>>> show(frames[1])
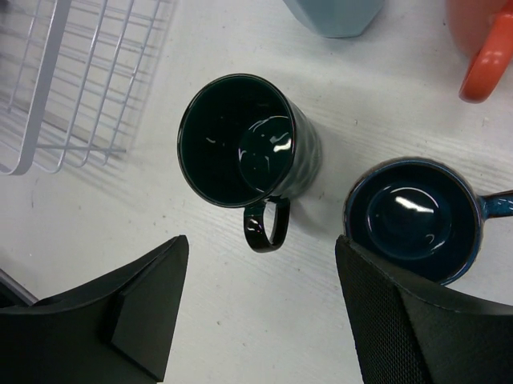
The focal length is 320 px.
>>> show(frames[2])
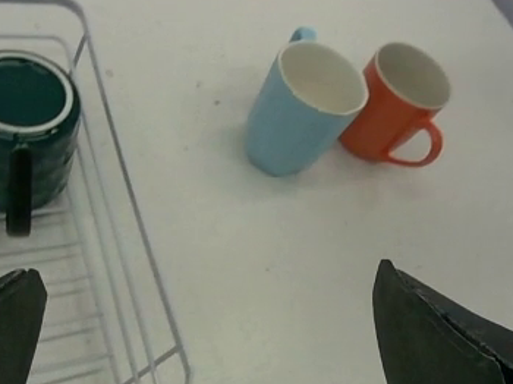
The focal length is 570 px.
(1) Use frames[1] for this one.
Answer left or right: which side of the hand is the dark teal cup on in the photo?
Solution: Right.
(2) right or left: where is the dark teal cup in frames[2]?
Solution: Left.
